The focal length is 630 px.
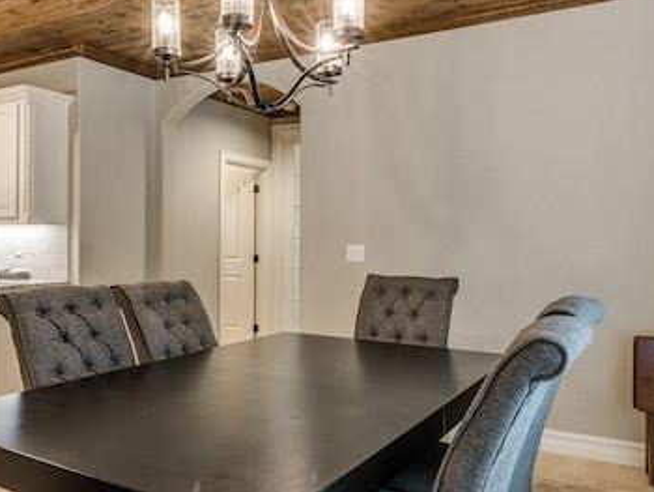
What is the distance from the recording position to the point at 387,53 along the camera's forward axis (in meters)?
4.21

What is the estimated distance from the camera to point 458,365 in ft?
7.92

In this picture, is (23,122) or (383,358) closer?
(383,358)

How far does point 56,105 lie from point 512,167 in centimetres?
313

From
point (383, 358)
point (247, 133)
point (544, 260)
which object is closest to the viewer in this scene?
point (383, 358)

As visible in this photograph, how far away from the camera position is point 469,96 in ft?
13.1

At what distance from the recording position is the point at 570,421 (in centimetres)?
375

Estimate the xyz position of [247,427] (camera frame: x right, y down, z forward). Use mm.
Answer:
(-197, 444, 1521)

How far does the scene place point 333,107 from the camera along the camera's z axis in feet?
14.4

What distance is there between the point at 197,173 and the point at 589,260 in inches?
128

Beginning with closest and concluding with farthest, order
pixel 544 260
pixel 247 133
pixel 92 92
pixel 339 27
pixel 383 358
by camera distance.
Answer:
pixel 339 27
pixel 383 358
pixel 544 260
pixel 92 92
pixel 247 133

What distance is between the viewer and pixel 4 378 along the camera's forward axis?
391cm

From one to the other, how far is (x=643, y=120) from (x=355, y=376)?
241cm

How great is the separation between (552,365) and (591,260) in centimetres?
271

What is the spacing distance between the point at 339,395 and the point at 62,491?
2.84 ft

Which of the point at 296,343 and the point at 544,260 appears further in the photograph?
the point at 544,260

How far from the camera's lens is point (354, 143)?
169 inches

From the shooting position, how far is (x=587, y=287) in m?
3.70

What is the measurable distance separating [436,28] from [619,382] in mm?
2332

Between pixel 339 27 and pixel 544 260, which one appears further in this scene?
pixel 544 260

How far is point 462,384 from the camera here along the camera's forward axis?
209 cm

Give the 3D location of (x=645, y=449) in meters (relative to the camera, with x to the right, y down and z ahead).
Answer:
(1.67, 1.08, 3.53)

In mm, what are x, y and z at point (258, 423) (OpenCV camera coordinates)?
(-173, 443, 1555)
